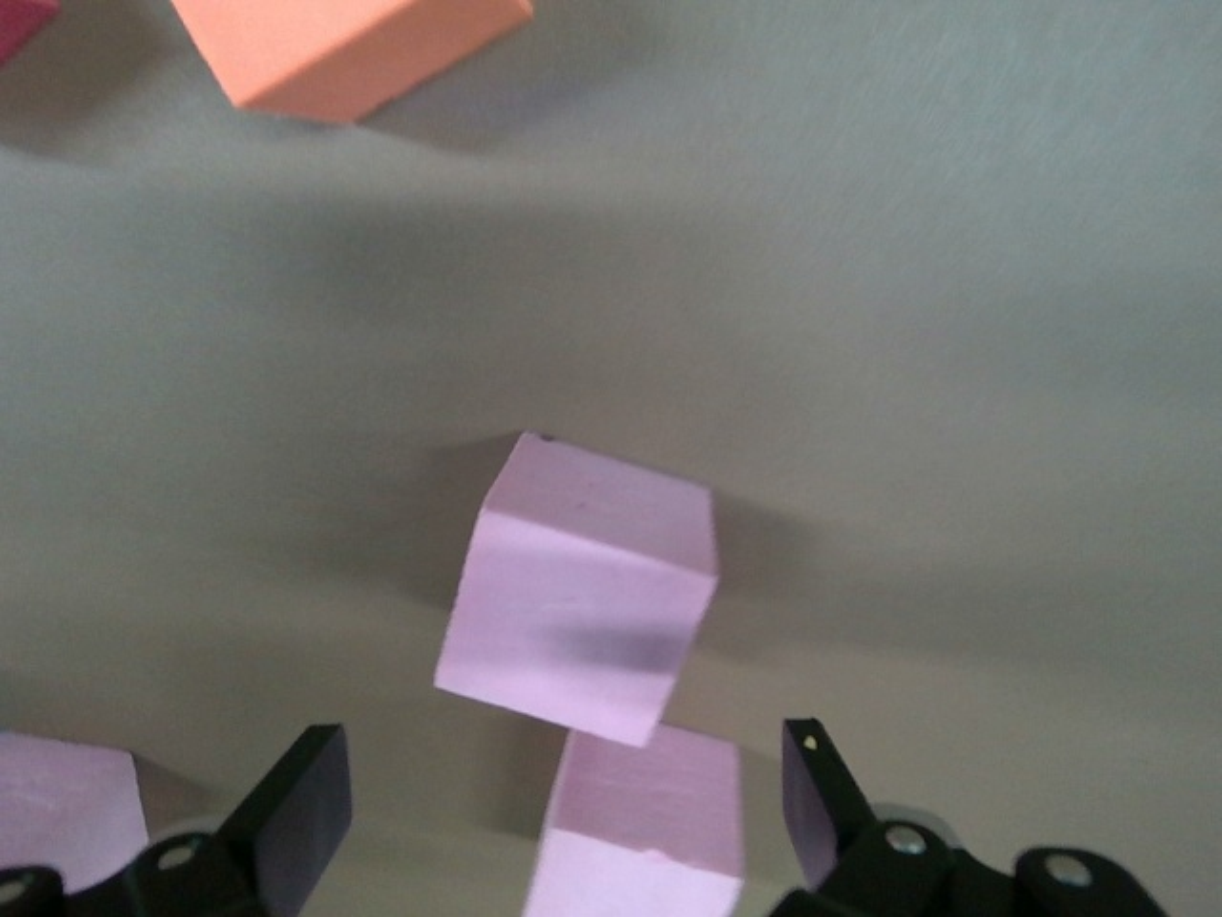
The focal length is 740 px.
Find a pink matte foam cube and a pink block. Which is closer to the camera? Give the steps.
Pink matte foam cube: at (642, 831), depth ≈ 23.2 cm
Pink block: at (587, 587), depth ≈ 19.1 cm
Depths: 19.1 < 23.2
Answer: pink block
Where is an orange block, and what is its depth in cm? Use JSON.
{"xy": [302, 58], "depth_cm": 15.4}
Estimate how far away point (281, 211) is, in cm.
22.3
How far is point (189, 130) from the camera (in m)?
0.217
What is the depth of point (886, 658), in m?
0.258
